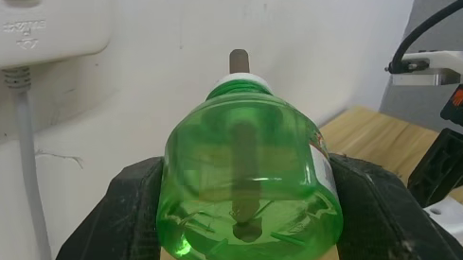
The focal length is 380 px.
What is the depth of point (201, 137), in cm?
8.8
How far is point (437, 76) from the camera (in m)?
0.262
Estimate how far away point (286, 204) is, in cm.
7.8
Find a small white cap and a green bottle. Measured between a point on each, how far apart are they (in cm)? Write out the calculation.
Small white cap: pixel (240, 76), depth ≈ 11.8 cm
Green bottle: pixel (250, 208), depth ≈ 7.8 cm
Gap across the image ≈ 3.4 cm
Depth gap = 11.8 - 7.8 = 4.0 cm
Straight-line distance = √(gap across the image² + depth gap²) = √(3.4² + 4.0²) = 5.2 cm
